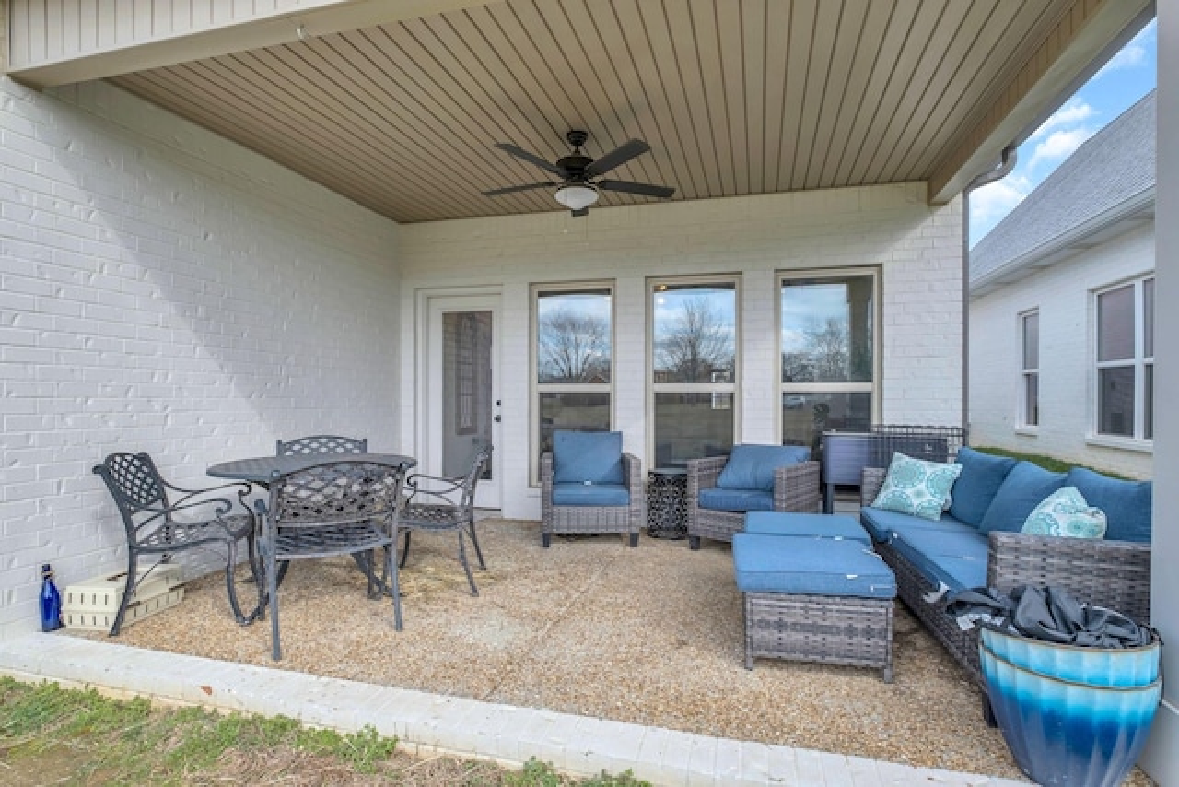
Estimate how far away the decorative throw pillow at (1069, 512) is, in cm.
222.3
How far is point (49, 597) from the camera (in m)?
2.641
